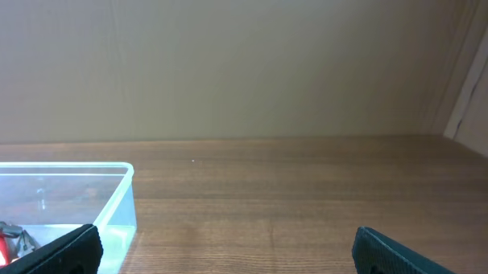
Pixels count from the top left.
1. In the direction the gripper is pointing, how far off is the container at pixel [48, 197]?
Approx. 21.6cm.
2. In which direction and by how much should the end effector translate sideways to align with the container?
24.5cm left.
